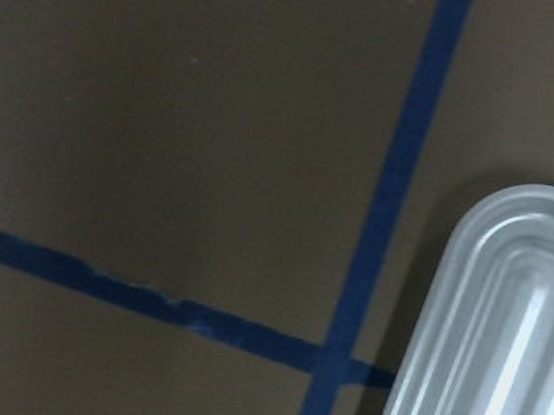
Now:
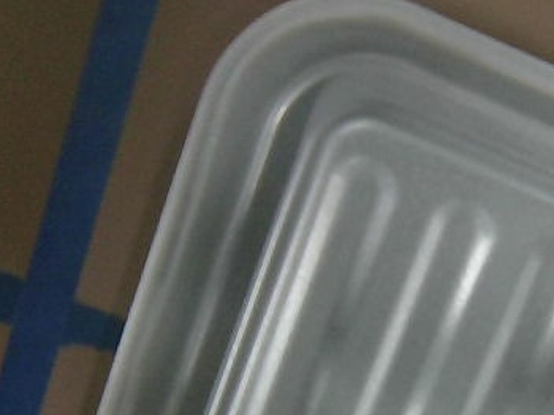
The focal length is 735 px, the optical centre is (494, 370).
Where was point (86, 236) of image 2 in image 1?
[359, 319]
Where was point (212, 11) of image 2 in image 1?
[439, 189]
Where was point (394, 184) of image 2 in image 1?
[543, 283]
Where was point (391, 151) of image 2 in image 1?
[542, 264]
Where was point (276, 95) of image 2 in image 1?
[479, 237]
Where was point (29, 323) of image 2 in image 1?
[322, 372]
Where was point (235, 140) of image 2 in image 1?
[459, 263]
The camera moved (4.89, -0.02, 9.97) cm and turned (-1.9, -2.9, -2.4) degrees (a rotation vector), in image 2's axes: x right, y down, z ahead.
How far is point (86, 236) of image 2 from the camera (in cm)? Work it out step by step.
Same point in image 1: (359, 319)
Lens distortion: small
Without the rotation = (359, 319) rotated by (1.9, 2.9, 2.4) degrees = (400, 290)
Shift in x = 400 - 86 = 314 px
Pixels from centre = 400 - 494 = -94 px
Depth = (focal length * move right - pixels from centre * move ahead) / shift = (735 * 4.89 - (-94) * 9.97) / 314 = (3594.15 - (-937.18)) / 314 = 4531.33 / 314 = 14.4 cm
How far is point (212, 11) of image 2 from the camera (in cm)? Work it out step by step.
Same point in image 1: (439, 189)
Lens distortion: small
Without the rotation = (439, 189) rotated by (1.9, 2.9, 2.4) degrees = (484, 162)
Shift in x = 484 - 212 = 272 px
Pixels from centre = 484 - 494 = -10 px
Depth = (focal length * move right - pixels from centre * move ahead) / shift = (735 * 4.89 - (-10) * 9.97) / 272 = (3594.15 - (-99.7)) / 272 = 3693.85 / 272 = 13.6 cm
